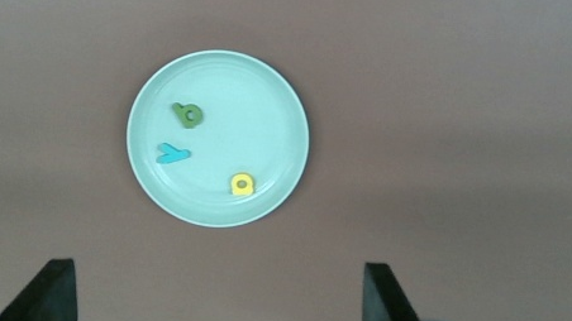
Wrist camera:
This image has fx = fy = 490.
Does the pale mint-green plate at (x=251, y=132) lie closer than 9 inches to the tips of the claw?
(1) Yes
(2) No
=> 2
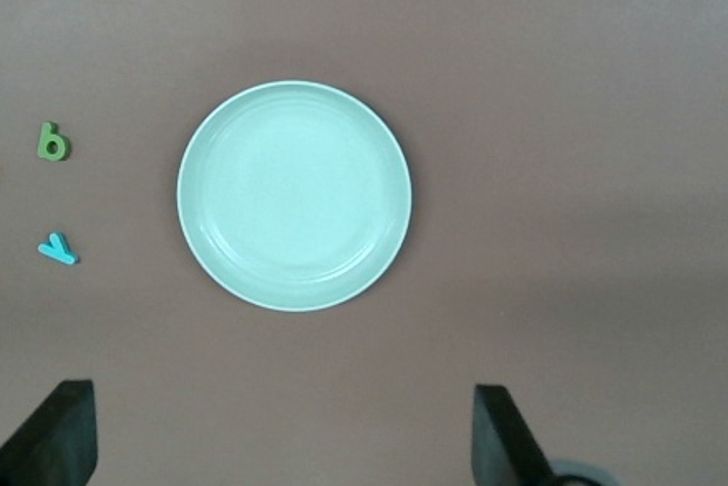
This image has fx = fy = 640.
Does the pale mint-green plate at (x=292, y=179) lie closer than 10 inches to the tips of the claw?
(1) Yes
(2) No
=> 2
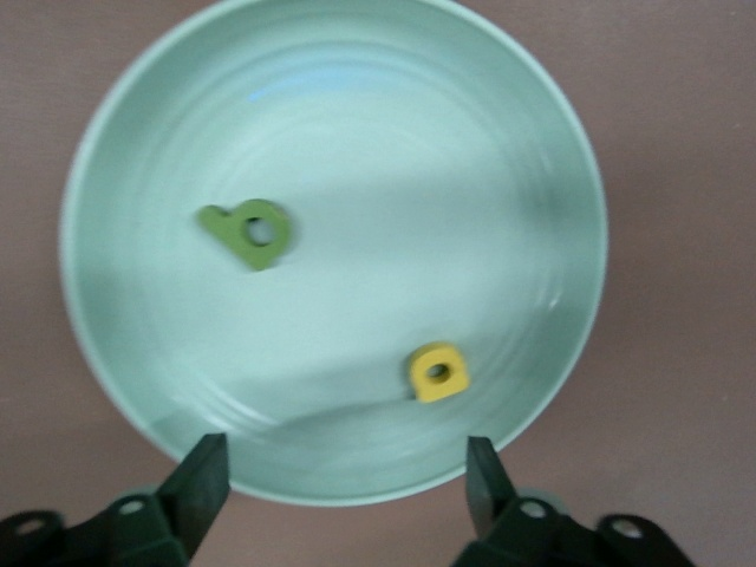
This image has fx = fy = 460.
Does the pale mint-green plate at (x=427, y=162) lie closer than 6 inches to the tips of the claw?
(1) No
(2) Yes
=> 2
